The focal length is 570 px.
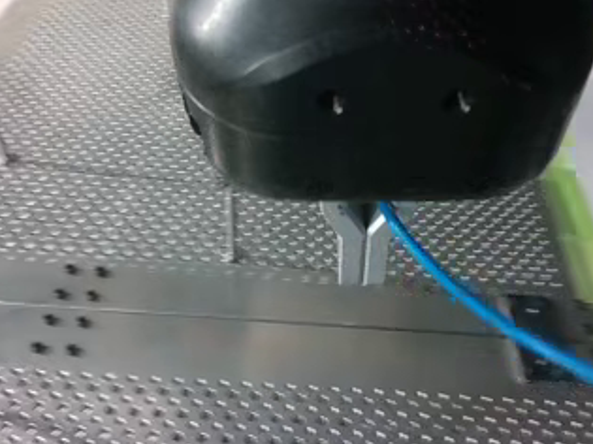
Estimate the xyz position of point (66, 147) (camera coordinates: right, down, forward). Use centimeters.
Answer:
(-27.9, -9.0, 71.3)

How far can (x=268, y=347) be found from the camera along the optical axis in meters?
0.541

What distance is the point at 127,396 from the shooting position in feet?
1.642

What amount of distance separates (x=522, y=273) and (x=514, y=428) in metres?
0.181

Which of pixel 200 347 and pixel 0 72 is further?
pixel 0 72

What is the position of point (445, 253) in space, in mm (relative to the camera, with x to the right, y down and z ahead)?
(165, 35, 630)

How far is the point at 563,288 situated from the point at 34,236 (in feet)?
1.859

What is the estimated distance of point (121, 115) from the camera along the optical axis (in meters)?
0.761

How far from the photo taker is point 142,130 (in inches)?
29.27

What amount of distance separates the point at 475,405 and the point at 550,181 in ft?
1.138

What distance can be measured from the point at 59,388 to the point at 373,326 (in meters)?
0.291

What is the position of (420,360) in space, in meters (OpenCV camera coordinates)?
(0.118, 0.132, 0.538)

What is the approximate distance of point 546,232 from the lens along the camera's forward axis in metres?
0.661

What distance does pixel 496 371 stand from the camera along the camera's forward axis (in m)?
0.533

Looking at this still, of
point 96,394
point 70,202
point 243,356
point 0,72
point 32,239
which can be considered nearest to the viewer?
point 96,394

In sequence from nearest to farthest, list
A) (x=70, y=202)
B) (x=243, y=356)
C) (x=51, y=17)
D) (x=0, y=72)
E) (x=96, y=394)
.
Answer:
(x=96, y=394)
(x=243, y=356)
(x=70, y=202)
(x=0, y=72)
(x=51, y=17)

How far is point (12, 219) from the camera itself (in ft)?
2.068

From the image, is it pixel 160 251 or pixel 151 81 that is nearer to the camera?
pixel 160 251

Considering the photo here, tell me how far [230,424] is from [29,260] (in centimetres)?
27.3

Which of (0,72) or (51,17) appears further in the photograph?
(51,17)

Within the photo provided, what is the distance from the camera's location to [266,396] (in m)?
0.508

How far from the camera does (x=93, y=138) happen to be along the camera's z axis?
0.729 m

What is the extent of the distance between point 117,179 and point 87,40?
0.313 m
